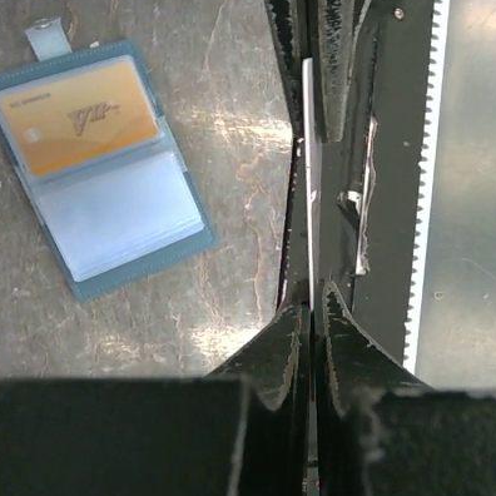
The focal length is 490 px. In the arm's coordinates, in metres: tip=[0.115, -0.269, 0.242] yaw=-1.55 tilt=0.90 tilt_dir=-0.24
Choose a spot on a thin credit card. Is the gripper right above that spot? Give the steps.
Thin credit card: at (65, 119)
Spot straight below the gripper: (219, 248)
Error right in the picture ≈ -0.104 m
Error up in the picture ≈ 0.089 m
Picture right, in the arm's axes = (cos(yaw), sin(yaw)) = (cos(-1.55), sin(-1.55)) = (0.021, -1.000)
Picture up, in the arm's axes = (-sin(yaw), cos(yaw)) = (1.000, 0.021)
Move = error right × picture right + error up × picture up = -0.104 × (0.021, -1.000) + 0.089 × (1.000, 0.021) = (0.087, 0.106) m
New position = tip + move = (0.115, -0.269) + (0.087, 0.106) = (0.202, -0.163) m
Length of the move = √(0.087² + 0.106²) = 0.137 m
Lined up (within 0.02 m)? 0.137 ≥ 0.02, so no
